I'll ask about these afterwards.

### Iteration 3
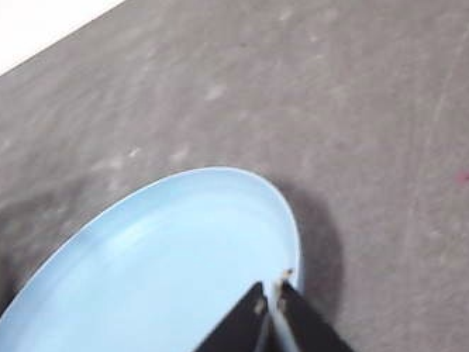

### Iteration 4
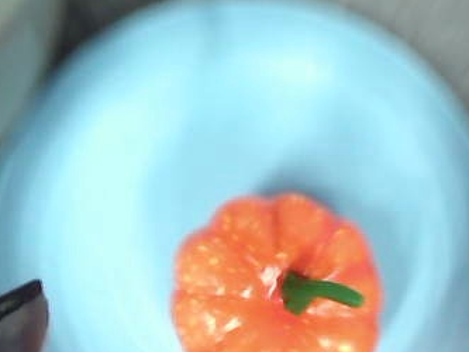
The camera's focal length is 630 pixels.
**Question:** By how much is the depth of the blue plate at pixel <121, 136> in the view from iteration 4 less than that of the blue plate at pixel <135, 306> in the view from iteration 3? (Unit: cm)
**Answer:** 6.6 centimetres

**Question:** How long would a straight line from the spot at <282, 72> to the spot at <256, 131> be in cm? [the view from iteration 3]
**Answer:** 5.8 centimetres

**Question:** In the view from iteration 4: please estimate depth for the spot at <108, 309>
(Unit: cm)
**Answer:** 26.8 centimetres

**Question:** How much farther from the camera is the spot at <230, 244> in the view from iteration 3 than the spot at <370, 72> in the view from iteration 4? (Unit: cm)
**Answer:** 6.6 centimetres

